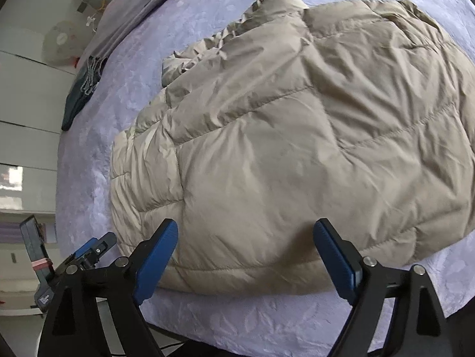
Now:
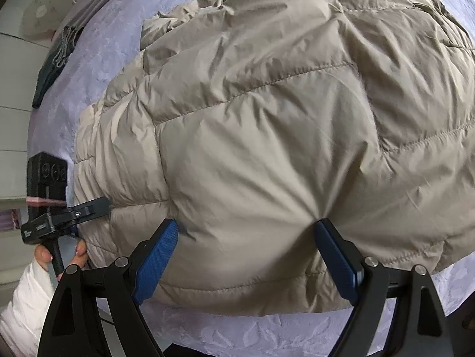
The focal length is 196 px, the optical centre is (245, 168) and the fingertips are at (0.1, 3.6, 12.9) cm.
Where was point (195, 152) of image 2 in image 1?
[199, 163]
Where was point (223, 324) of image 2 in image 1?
[228, 310]
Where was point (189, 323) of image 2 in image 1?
[201, 311]
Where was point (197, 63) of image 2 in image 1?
[201, 99]
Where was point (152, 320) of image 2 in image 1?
[171, 313]
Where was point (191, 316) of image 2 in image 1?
[204, 303]
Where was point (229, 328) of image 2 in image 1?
[233, 313]
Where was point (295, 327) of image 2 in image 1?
[288, 311]
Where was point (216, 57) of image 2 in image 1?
[213, 94]
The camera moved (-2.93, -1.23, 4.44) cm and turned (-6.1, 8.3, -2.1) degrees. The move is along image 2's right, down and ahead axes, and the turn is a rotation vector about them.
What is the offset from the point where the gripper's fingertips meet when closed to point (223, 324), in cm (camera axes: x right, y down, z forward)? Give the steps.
Same point in image 1: (228, 310)
Lens distortion: too large to triangulate
Depth: about 14.1 cm
Right of the camera: about -2.0 cm
Down from the camera: about 14.9 cm
From the fingertips = (right, down, depth) - fingertips = (-2.0, 14.9, 14.1) - (0.1, 3.6, 12.9) = (-2.1, 11.3, 1.2) cm
Between the fingers? no
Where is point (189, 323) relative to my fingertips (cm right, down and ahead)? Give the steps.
Same point in image 1: (201, 311)
Lens distortion: too large to triangulate
Depth: about 15.4 cm
Right of the camera: about -5.9 cm
Down from the camera: about 16.5 cm
From the fingertips = (right, down, depth) - fingertips = (-5.9, 16.5, 15.4) - (0.1, 3.6, 12.9) = (-6.0, 12.9, 2.5) cm
Between the fingers? no
